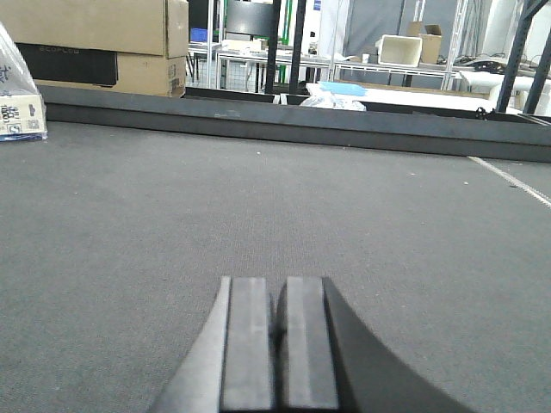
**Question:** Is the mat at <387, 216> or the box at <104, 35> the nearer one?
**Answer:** the mat

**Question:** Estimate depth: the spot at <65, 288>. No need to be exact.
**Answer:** about 0.39 meters

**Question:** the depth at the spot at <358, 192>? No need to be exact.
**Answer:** about 0.69 meters

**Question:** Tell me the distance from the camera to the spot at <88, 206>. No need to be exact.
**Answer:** about 0.56 meters

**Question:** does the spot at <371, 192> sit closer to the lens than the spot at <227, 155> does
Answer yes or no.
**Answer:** yes

